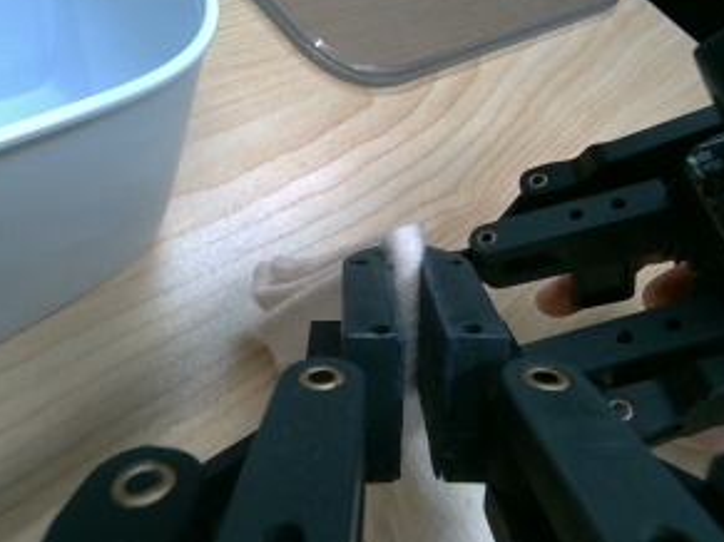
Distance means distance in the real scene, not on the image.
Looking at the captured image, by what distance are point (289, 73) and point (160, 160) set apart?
0.403 feet

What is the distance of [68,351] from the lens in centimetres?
13.9

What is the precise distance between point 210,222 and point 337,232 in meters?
0.045

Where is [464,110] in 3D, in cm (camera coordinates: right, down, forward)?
(4.9, -7.8, 26.1)

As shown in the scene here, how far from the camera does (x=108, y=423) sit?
13.5 centimetres

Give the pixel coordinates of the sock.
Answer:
(287,289)

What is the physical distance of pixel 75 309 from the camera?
145 millimetres

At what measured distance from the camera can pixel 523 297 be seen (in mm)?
214

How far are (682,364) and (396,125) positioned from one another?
0.507 ft

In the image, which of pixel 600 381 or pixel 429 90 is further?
pixel 429 90

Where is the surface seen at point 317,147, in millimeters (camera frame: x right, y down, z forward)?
(-18, -48, 211)

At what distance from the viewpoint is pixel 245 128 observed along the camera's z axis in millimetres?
202

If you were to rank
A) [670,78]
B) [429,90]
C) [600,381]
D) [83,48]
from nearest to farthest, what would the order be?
[600,381] < [83,48] < [429,90] < [670,78]

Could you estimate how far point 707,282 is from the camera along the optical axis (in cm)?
13.0

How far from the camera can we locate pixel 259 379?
0.512ft

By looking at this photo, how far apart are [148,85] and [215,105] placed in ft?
0.383

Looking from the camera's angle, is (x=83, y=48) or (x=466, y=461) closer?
(x=466, y=461)

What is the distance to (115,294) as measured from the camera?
0.496 feet
